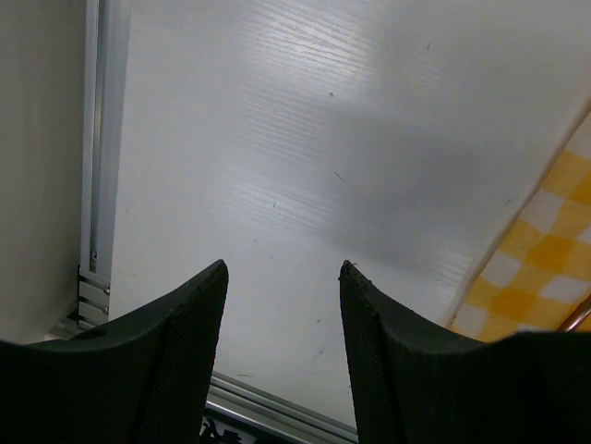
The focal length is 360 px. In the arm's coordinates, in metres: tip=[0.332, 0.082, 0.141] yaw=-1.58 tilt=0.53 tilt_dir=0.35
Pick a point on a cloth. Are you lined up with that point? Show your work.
Cloth: pixel (534, 281)
Where the gripper would land: (323, 182)
Error right in the image: about 0.153 m
Error up in the image: about -0.059 m
Image right, in the arm's axes = (cos(yaw), sin(yaw)) = (cos(-1.58), sin(-1.58)) = (-0.009, -1.000)
Image up, in the arm's axes = (-sin(yaw), cos(yaw)) = (1.000, -0.009)
Move = error right * image right + error up * image up = 0.153 * (-0.009, -1.000) + (-0.059) * (1.000, -0.009) = (-0.060, -0.152) m
Target = tip + move = (0.332, 0.082) + (-0.060, -0.152) = (0.272, -0.070) m
Distance to move = sqrt((-0.060)^2 + (-0.152)^2) = 0.163 m
Lined up (within 0.02 m)? 0.163 >= 0.02, so no
